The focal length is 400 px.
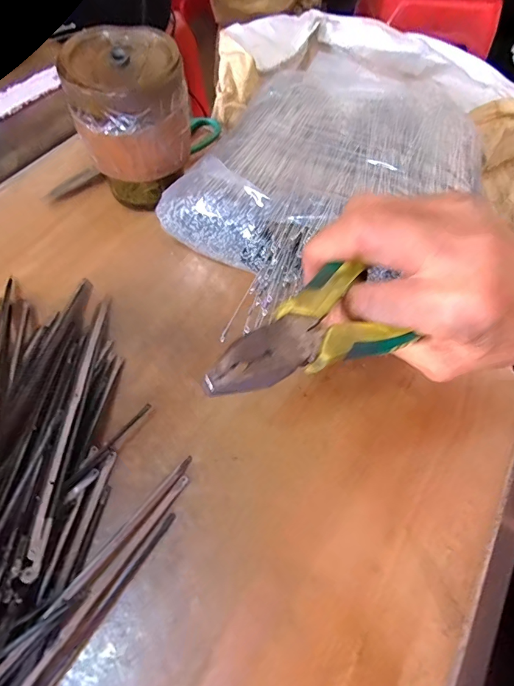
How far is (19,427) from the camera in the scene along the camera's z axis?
0.736 feet

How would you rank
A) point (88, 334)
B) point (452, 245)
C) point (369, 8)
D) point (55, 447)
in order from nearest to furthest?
point (452, 245)
point (55, 447)
point (88, 334)
point (369, 8)

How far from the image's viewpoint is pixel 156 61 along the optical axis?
0.28m

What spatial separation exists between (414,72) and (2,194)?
0.44m

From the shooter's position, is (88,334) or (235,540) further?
(88,334)

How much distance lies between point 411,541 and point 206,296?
0.704 ft

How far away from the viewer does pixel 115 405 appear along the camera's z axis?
0.26 metres

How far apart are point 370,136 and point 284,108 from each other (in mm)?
80

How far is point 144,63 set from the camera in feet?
0.92

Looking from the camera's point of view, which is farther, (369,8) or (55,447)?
(369,8)

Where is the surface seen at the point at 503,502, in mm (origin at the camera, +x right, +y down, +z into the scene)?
(151, 98, 243)

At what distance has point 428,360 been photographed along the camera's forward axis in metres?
0.19

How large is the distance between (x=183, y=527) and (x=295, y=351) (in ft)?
0.45

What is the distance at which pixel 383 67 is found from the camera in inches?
17.40

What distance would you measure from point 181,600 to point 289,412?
12.2cm

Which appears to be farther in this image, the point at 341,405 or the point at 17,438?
the point at 341,405

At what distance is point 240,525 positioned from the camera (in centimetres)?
23.0

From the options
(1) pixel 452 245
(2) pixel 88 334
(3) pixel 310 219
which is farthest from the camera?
(2) pixel 88 334

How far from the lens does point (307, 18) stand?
450mm

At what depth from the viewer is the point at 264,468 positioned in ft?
0.81

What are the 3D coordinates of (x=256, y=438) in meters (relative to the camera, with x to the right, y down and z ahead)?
(-0.001, 0.062, 0.255)

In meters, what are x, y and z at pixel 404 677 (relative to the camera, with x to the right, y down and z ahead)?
(0.075, 0.169, 0.201)
